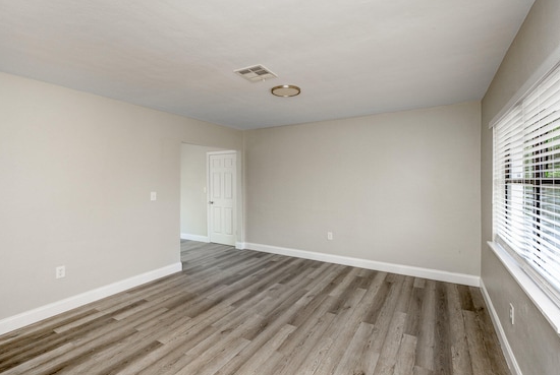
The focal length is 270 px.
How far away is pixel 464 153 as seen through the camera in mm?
3488

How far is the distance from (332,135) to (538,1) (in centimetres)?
315

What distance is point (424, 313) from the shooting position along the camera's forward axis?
285cm

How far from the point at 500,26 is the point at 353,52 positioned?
960 mm

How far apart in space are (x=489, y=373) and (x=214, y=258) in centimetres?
403

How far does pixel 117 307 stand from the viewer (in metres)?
3.14

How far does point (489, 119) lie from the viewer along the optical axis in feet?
9.23

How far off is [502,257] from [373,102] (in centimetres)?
220

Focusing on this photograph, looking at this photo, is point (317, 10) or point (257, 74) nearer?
point (317, 10)

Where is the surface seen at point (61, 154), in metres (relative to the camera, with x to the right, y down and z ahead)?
(-2.37, -0.36, 2.99)

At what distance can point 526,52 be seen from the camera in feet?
5.23

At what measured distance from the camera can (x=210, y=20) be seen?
1677mm

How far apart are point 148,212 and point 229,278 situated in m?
1.48

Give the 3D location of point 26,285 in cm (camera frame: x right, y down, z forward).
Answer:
(-250, 96, 280)

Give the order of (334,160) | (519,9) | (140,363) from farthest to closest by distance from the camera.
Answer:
(334,160)
(140,363)
(519,9)

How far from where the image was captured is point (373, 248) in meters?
4.21

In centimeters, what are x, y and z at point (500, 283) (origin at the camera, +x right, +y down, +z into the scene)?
(195, 84, 233)

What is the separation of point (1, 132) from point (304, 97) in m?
3.04

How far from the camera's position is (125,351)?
7.73 ft

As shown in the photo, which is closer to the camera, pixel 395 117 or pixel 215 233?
pixel 395 117

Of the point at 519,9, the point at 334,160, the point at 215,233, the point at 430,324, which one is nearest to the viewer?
the point at 519,9

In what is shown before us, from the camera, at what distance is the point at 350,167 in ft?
14.3
